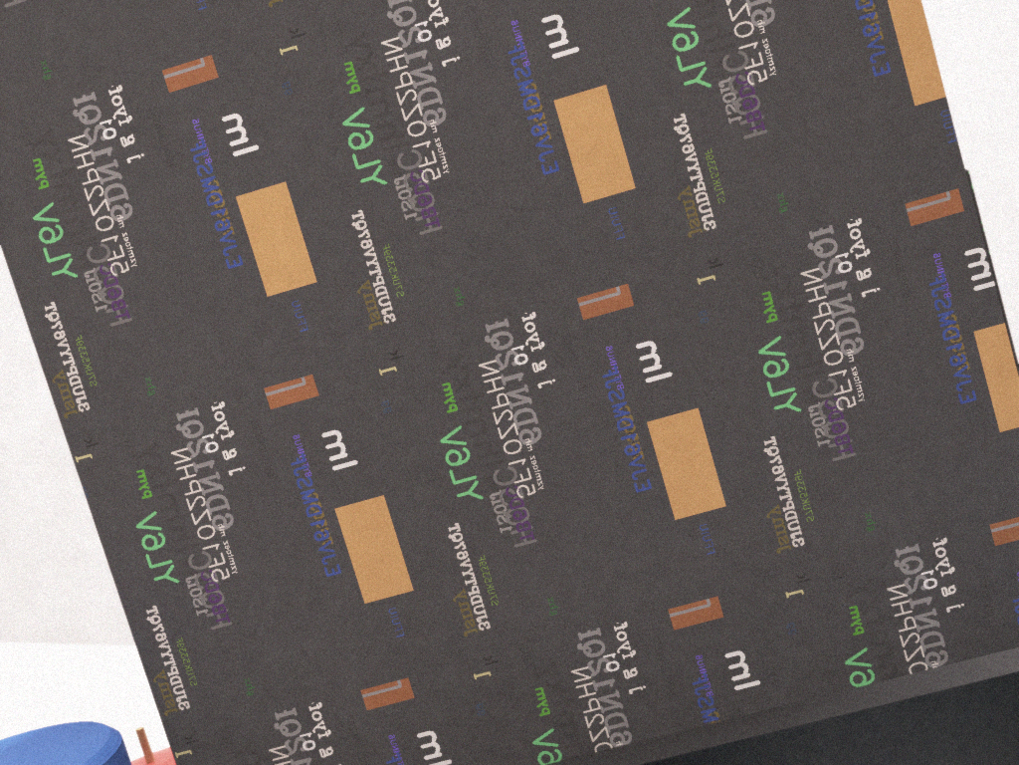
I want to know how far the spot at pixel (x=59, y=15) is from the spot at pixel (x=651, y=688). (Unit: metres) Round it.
Roughly 0.19 m in a straight line.
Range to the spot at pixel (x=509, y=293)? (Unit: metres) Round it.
The spot at pixel (x=509, y=293) sits about 0.35 m away.
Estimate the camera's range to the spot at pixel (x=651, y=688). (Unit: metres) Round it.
0.36 m or so.
